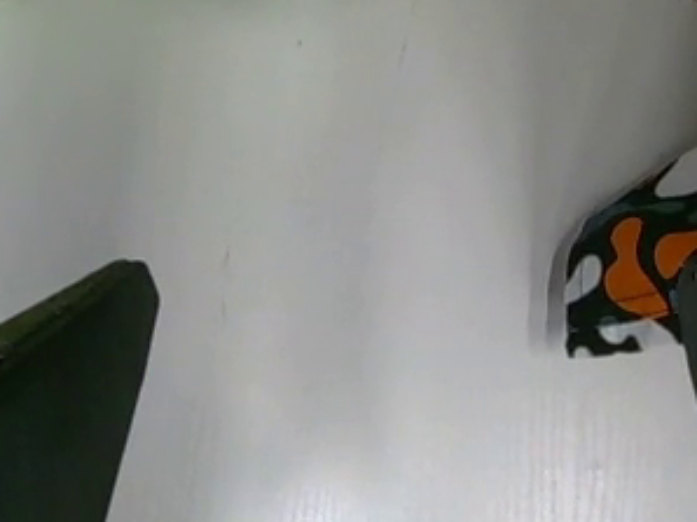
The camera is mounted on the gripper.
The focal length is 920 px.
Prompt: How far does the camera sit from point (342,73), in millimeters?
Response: 381 millimeters

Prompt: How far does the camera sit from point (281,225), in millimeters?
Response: 369 millimeters

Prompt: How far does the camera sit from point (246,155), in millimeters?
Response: 370 millimeters

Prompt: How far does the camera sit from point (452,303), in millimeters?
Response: 377 millimeters

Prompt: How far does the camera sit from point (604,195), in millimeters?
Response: 394 millimeters

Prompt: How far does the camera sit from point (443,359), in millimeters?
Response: 374 millimeters

